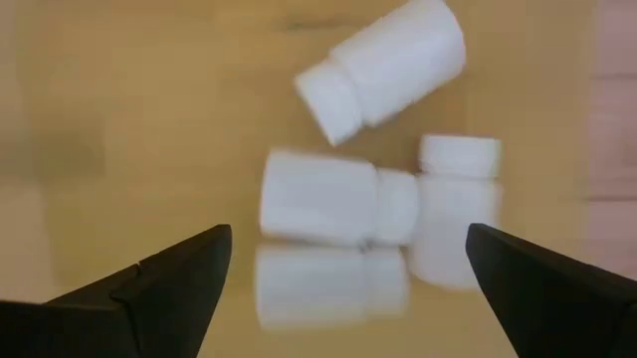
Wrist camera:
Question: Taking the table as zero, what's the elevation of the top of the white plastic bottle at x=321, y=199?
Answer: 40 millimetres

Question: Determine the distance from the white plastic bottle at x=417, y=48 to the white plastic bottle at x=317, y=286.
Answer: 110 millimetres

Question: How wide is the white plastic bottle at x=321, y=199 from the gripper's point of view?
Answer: 40 millimetres

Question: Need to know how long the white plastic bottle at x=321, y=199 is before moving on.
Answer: 72 millimetres

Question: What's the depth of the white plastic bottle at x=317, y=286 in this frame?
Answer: 147 millimetres

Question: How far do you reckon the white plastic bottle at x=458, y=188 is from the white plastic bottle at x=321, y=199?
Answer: 61 millimetres

